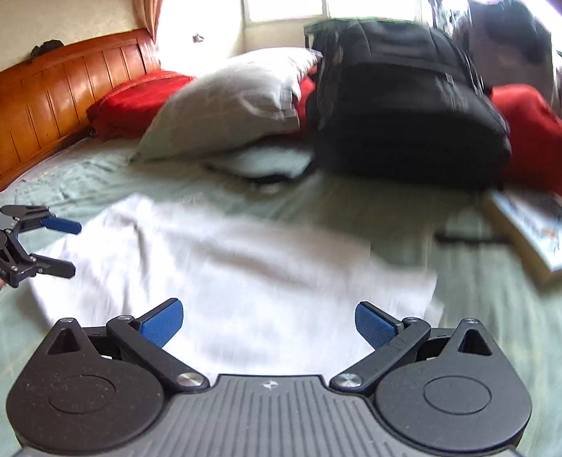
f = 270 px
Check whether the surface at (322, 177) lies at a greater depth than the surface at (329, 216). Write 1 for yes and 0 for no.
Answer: 1
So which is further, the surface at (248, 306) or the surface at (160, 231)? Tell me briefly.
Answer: Looks like the surface at (160, 231).
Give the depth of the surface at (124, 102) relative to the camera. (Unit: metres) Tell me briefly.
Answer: It's about 0.809 m away.
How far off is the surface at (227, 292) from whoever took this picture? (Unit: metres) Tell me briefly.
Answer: The camera is 0.239 m from the surface at (227, 292).
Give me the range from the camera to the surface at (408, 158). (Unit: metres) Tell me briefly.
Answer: 0.350 m from the camera.
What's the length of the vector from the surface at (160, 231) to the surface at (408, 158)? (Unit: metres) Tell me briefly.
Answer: Looks like 0.360 m.
